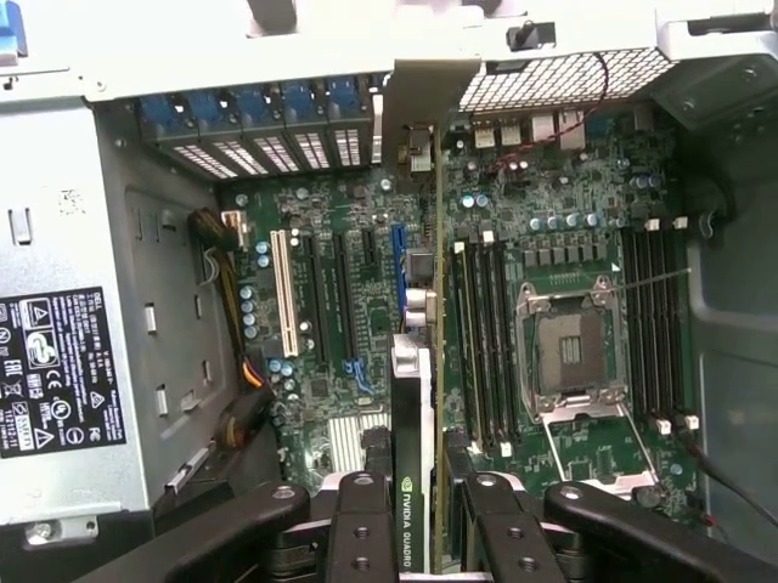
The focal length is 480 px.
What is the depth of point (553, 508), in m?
0.097
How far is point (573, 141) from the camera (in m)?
0.310
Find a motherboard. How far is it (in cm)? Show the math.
Pixel: (568, 369)
Edge pixels: (263, 353), (686, 311)
Size in the image = √((686 - 263)² + (353 - 311)²) = 425 px
Physical size ≈ 30.8 cm
Distance from the camera = focal length × physical size / size in the image = 480 × 30.8 / 425 = 34.8 cm
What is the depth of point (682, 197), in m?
0.342
